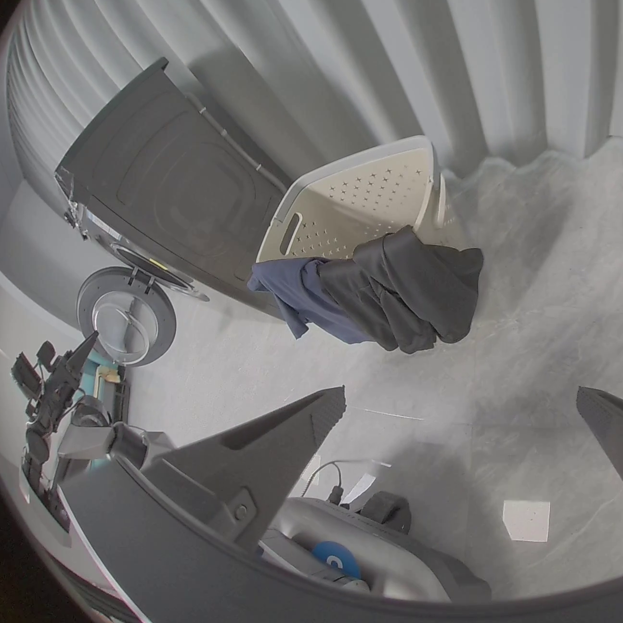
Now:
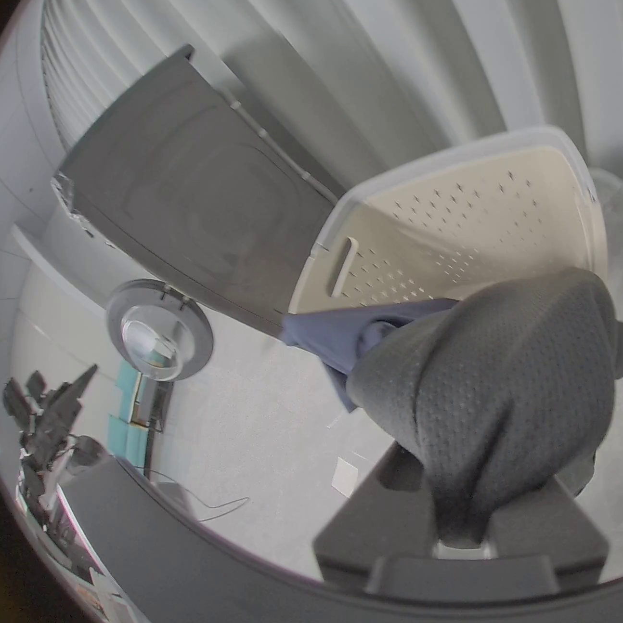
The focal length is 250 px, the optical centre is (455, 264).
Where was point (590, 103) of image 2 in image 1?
[483, 106]
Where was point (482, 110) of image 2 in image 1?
[398, 114]
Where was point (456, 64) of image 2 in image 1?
[377, 79]
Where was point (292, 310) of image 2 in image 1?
[258, 260]
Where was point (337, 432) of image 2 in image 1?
[291, 384]
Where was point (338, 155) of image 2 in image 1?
[284, 149]
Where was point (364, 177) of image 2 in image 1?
[308, 169]
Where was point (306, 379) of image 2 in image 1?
[263, 346]
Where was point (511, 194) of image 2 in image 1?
[407, 178]
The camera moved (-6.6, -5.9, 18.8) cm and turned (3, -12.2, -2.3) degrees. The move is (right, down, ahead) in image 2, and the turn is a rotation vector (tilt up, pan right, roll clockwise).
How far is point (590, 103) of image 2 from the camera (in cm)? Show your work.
Same point in image 1: (483, 106)
Lens distortion: too large to triangulate
Depth by eye ≈ 47.3 cm
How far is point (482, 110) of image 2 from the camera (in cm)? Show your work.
Same point in image 1: (398, 114)
Lens distortion: too large to triangulate
Depth by eye ≈ 53.1 cm
